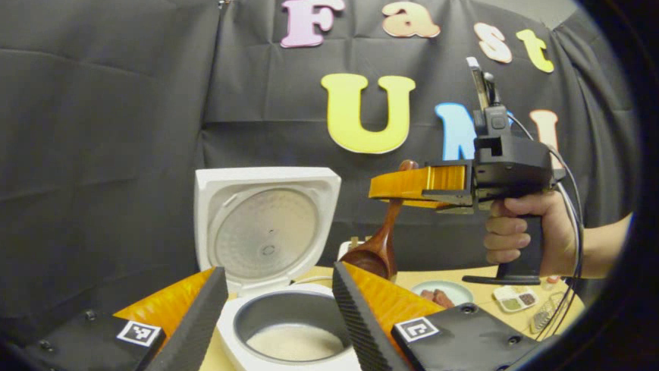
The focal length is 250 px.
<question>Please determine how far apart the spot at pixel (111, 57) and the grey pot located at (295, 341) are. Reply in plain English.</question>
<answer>993 mm or so.</answer>
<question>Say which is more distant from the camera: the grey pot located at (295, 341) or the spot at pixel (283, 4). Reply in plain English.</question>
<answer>The spot at pixel (283, 4), by depth.</answer>
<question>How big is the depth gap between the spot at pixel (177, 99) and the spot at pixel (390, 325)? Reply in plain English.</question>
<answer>Roughly 632 mm.</answer>
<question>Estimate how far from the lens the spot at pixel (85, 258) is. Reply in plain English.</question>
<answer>Somewhere near 391 mm.</answer>
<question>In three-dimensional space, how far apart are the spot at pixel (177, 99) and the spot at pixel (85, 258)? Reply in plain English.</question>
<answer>725 mm or so.</answer>
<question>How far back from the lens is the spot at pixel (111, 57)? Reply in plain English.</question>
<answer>Approximately 400 mm.</answer>
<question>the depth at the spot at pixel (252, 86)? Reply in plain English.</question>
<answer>The depth is 873 mm.</answer>
